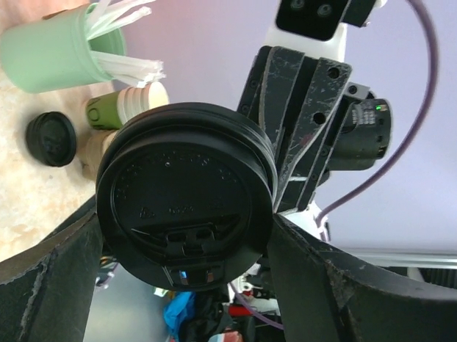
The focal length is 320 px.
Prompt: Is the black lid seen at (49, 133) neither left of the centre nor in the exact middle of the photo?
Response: no

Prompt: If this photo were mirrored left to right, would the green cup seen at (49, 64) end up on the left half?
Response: no

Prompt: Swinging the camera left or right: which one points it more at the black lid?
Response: left

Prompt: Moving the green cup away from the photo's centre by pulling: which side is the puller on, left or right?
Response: left

